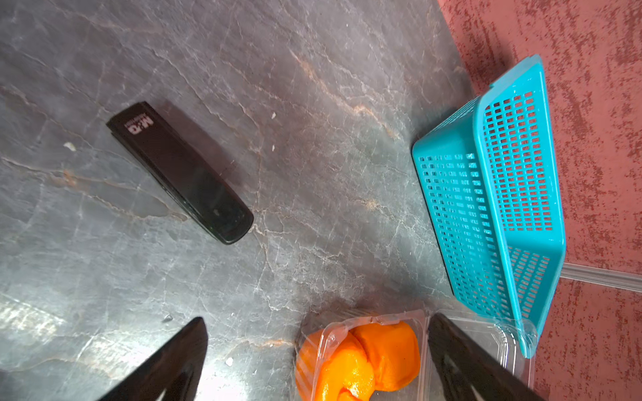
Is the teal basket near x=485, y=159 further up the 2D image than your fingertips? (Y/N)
Y.

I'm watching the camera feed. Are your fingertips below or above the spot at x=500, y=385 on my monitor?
In the shot, the fingertips are above the spot at x=500, y=385.

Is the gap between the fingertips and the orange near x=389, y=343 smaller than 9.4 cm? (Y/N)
N

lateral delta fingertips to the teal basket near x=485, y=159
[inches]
Roughly 7 in to the right.

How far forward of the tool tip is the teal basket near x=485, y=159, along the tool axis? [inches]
About 6 in, forward only.

